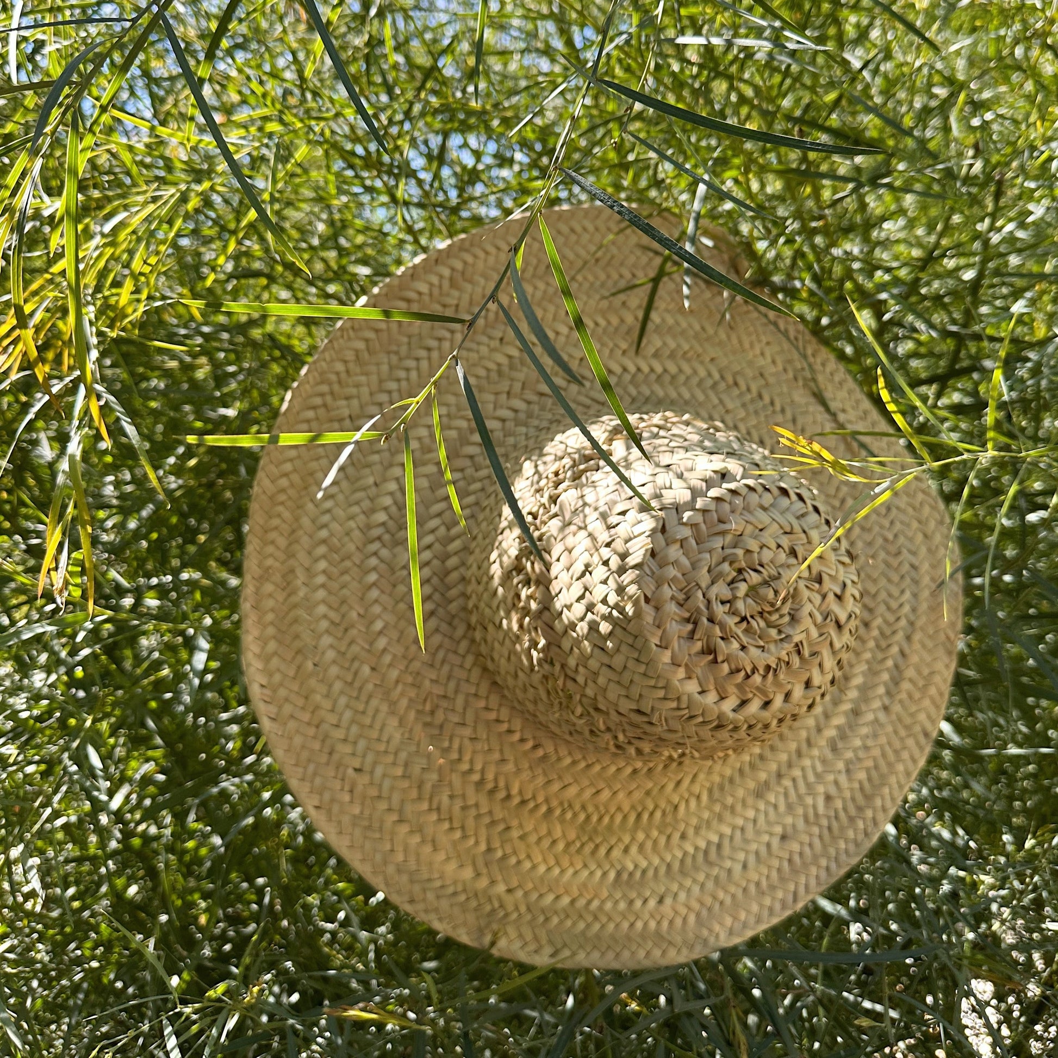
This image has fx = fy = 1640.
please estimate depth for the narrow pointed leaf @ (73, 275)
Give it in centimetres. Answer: Roughly 62.5 cm.
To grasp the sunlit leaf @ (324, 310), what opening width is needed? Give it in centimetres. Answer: Just about 0.5 cm.
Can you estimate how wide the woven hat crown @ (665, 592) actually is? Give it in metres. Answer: Approximately 0.173 m.
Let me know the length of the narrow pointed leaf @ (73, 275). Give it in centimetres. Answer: 13.0 cm, roughly.
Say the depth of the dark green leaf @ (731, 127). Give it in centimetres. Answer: 64.8 cm, roughly.
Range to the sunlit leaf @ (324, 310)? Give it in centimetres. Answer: Approximately 66.6 cm.
